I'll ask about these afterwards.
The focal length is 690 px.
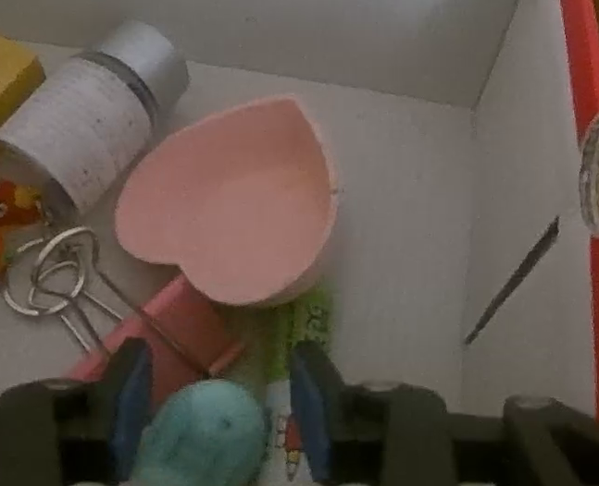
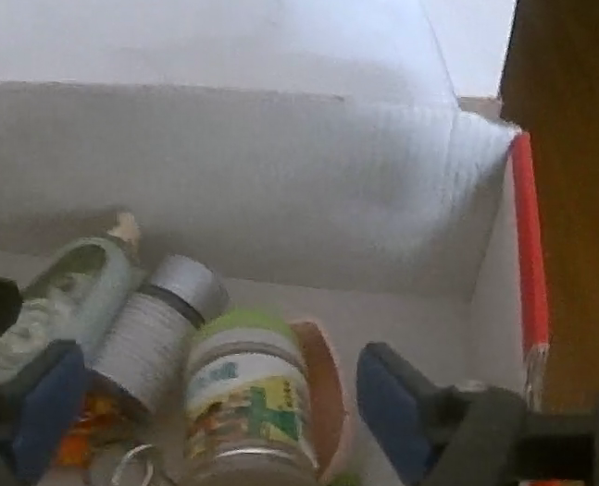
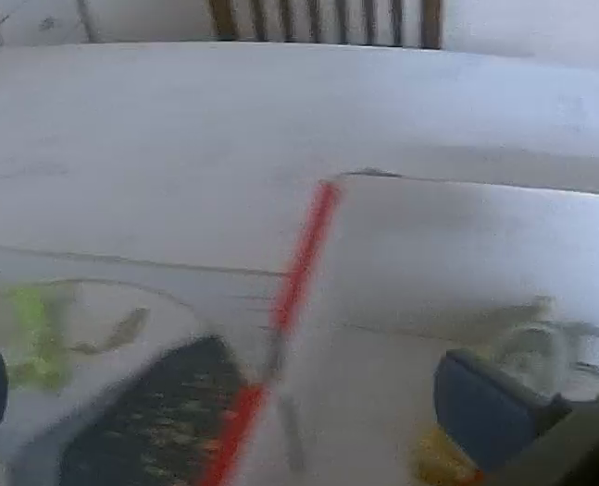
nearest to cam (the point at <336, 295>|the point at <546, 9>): The point at <336, 295>
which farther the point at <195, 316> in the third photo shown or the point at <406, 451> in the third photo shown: The point at <195, 316> in the third photo shown
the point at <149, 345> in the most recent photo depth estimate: 402 mm
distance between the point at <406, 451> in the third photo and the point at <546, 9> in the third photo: 1100 mm
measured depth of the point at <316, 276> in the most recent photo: 304 mm
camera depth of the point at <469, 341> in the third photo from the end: 211 mm
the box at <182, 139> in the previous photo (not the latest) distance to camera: 271 mm
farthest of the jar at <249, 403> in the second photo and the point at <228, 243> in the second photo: The point at <228, 243> in the second photo
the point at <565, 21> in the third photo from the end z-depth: 153 mm
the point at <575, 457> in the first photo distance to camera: 84 mm
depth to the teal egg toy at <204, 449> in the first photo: 174 mm
